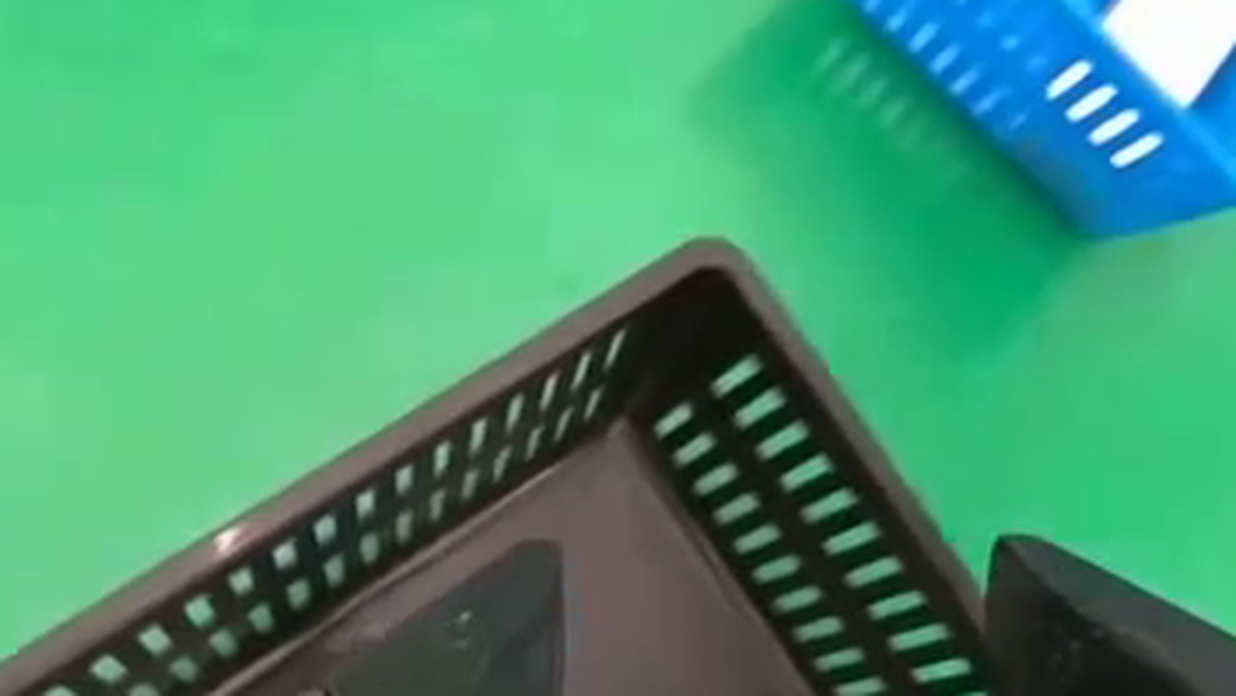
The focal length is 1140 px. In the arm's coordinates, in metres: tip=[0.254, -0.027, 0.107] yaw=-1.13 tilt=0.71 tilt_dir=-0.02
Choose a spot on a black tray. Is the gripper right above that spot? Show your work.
Black tray: pixel (698, 508)
Going straight down, the gripper lands at: (508, 656)
Error right in the image ≈ 0.036 m
Error up in the image ≈ 0.029 m
Image right, in the arm's axes = (cos(yaw), sin(yaw)) = (cos(-1.13), sin(-1.13)) = (0.427, -0.904)
Image up, in the arm's axes = (-sin(yaw), cos(yaw)) = (0.904, 0.427)
Move = error right × image right + error up × image up = 0.036 × (0.427, -0.904) + 0.029 × (0.904, 0.427) = (0.042, -0.020) m
Target = tip + move = (0.254, -0.027) + (0.042, -0.020) = (0.296, -0.047) m
Distance to move = √(0.042² + (-0.020)²) = 0.047 m
Lined up (within 0.02 m)? 0.047 ≥ 0.02, so no
